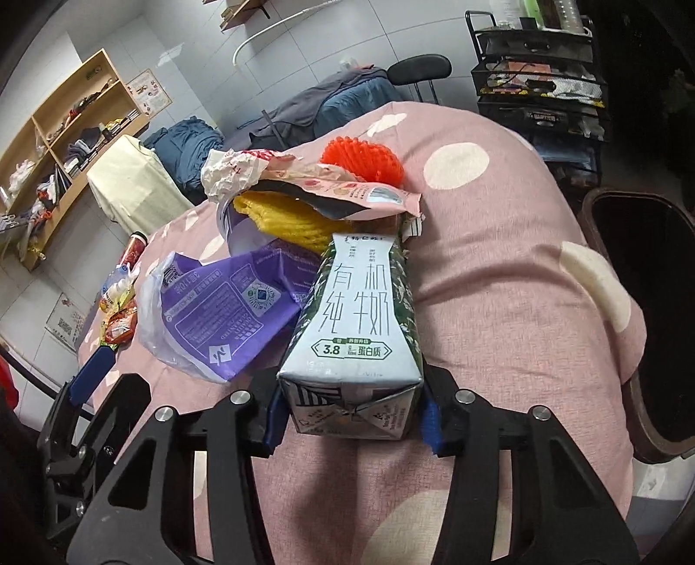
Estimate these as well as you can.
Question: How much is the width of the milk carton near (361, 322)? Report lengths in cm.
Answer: 4.3

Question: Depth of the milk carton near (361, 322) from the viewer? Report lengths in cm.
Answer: 9.3

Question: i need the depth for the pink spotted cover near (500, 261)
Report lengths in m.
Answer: 0.133

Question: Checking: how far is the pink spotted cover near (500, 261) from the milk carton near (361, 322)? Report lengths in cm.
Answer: 9.2

